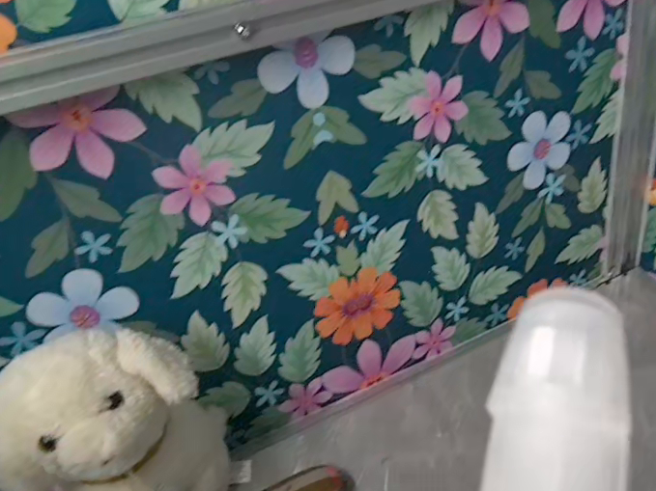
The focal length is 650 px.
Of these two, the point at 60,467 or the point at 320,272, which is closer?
the point at 60,467

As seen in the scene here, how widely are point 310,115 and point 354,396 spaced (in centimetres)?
31.3

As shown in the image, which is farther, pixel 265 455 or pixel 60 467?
pixel 265 455

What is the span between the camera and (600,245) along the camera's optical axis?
33.26 inches

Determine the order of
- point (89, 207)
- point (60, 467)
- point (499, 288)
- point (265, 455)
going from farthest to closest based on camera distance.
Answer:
point (499, 288), point (265, 455), point (89, 207), point (60, 467)

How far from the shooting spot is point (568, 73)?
70.7cm

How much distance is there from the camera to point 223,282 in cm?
66.4

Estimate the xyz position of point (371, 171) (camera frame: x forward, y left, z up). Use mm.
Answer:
(672, -51, 67)

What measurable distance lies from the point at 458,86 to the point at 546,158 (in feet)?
0.516

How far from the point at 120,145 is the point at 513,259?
0.462 metres

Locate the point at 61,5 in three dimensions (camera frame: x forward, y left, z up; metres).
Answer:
(0.520, 0.175, 0.149)

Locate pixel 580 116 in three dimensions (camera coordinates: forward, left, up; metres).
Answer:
(0.740, -0.296, 0.138)

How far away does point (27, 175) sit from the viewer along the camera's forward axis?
56.4cm

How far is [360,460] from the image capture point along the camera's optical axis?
0.663m

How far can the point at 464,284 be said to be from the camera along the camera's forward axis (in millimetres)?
786

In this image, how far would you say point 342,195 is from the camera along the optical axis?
67.0 cm

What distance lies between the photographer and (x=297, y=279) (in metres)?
0.693

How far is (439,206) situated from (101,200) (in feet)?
1.093

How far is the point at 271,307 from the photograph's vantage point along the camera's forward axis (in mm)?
698

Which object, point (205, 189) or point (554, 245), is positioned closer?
point (205, 189)

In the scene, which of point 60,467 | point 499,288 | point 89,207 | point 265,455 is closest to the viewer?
point 60,467

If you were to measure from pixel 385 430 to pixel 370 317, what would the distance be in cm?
12.7

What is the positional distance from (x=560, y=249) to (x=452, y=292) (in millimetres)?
163
